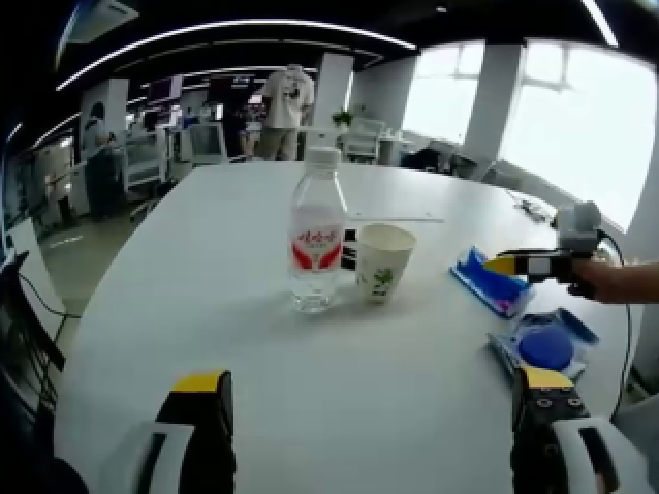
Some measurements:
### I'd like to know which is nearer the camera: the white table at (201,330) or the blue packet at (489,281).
white table

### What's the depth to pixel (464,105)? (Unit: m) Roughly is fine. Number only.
2.6

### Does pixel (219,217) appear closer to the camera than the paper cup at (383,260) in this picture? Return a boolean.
false

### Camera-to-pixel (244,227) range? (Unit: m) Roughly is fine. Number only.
0.4

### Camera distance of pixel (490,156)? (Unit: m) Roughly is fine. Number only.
2.3

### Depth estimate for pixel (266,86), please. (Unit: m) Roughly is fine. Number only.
2.1

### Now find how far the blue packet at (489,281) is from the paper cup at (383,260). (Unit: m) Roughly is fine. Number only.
0.2

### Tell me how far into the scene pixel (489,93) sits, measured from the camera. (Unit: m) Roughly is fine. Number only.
2.1

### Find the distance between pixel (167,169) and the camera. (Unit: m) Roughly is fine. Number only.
2.1

